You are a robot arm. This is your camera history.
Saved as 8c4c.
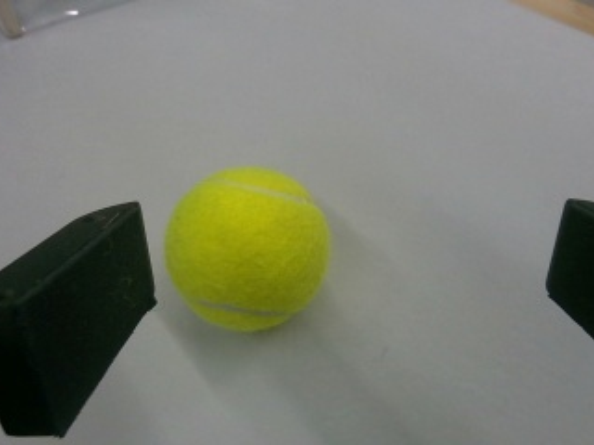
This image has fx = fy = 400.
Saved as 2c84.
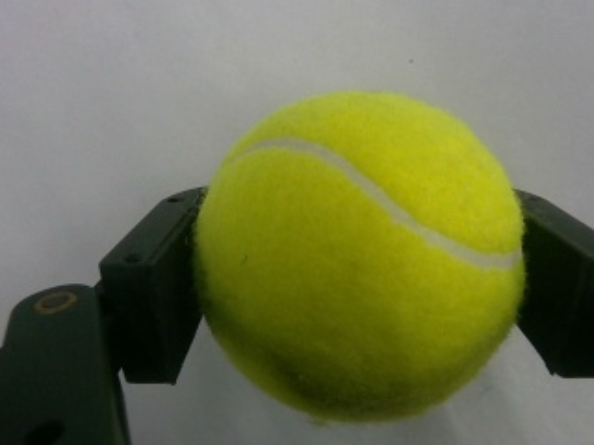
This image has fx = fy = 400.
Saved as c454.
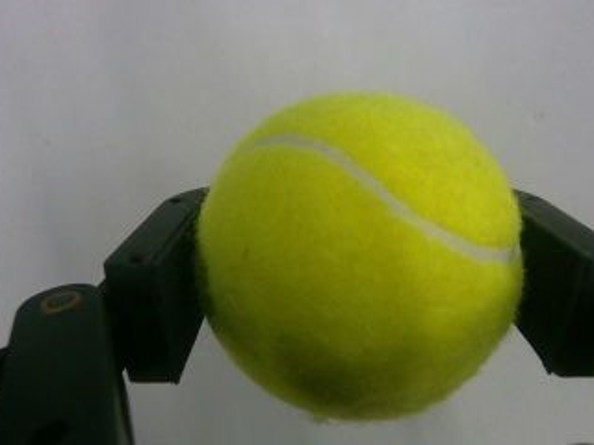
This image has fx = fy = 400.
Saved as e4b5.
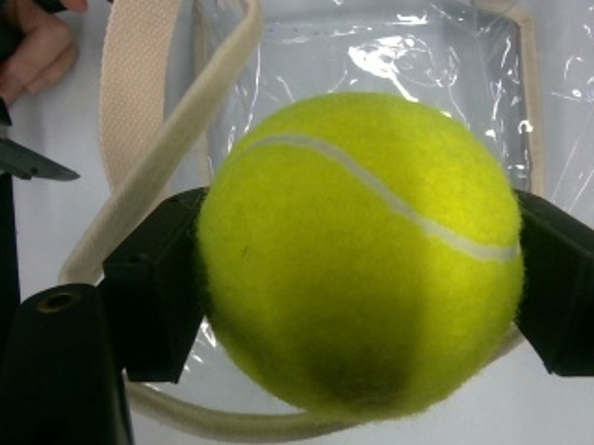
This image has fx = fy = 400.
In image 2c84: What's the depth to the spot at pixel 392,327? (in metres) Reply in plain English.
The camera sees the spot at pixel 392,327 at a depth of 0.064m.
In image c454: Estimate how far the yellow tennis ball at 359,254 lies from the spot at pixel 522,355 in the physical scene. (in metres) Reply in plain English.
The spot at pixel 522,355 and the yellow tennis ball at 359,254 are 0.120m apart.
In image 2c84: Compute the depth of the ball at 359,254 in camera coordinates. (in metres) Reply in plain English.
The depth of the ball at 359,254 is 0.064m.
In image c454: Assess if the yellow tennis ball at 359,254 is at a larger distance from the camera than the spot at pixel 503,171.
No
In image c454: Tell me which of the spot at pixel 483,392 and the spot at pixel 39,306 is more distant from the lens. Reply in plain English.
As for the spot at pixel 483,392 and the spot at pixel 39,306, the farther away is the spot at pixel 483,392.
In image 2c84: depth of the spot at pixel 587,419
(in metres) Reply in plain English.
The camera depth at the spot at pixel 587,419 is 0.120m.
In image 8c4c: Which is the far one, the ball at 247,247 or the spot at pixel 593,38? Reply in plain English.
Checking the ball at 247,247 against the spot at pixel 593,38, the farther from the camera turns out to be the spot at pixel 593,38.
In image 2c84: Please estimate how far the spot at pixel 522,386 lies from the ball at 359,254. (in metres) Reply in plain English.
The real-world distance between the spot at pixel 522,386 and the ball at 359,254 is approximately 0.093m.
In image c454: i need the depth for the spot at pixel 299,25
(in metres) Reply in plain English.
Looking through the camera, the spot at pixel 299,25 is about 0.149m away.
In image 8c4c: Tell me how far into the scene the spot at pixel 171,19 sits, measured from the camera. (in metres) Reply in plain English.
The distance between the lens and the spot at pixel 171,19 is 0.351m.
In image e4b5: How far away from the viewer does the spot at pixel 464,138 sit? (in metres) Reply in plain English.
The z-distance from the camera to the spot at pixel 464,138 is 0.077m.
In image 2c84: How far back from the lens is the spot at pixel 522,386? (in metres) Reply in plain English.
The spot at pixel 522,386 has a depth from the camera of 0.120m.
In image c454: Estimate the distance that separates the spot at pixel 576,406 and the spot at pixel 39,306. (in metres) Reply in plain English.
The direct distance between the spot at pixel 576,406 and the spot at pixel 39,306 works out to 0.176m.
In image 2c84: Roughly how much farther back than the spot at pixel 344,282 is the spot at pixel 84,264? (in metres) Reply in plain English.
The offset in depth of the spot at pixel 84,264 relative to the spot at pixel 344,282 is 0.057m.
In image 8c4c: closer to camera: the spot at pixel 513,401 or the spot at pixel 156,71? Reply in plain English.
Of the spot at pixel 513,401 and the spot at pixel 156,71, the one in front from the camera's view is the spot at pixel 513,401.
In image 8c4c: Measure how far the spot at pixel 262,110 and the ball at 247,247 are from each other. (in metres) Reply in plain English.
The direct distance between the spot at pixel 262,110 and the ball at 247,247 works out to 0.160m.
